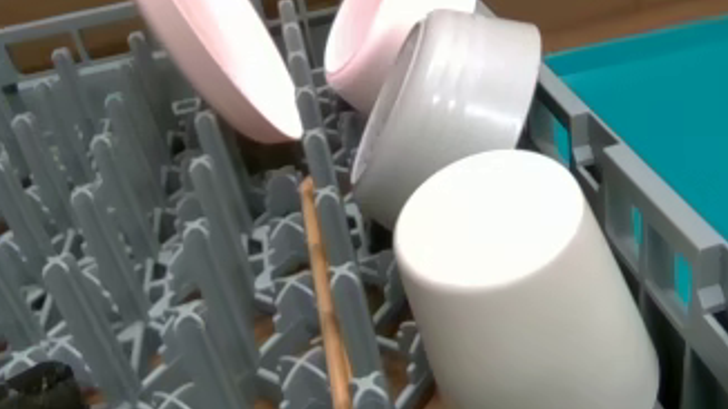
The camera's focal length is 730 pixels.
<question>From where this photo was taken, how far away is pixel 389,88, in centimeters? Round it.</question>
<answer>33 cm.</answer>
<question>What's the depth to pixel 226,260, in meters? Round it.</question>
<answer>0.36 m.</answer>
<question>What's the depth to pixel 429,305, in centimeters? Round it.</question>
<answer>20 cm.</answer>
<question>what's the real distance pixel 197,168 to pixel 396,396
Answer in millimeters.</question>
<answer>132 mm.</answer>
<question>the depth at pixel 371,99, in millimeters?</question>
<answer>421 mm.</answer>
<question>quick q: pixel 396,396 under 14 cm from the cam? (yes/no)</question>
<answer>No.</answer>
